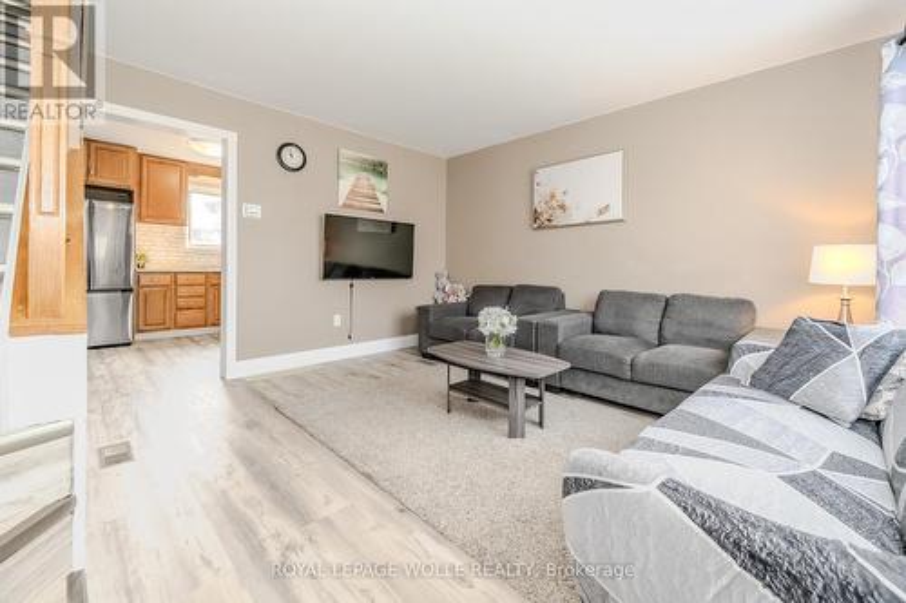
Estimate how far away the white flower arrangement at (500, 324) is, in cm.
259.4
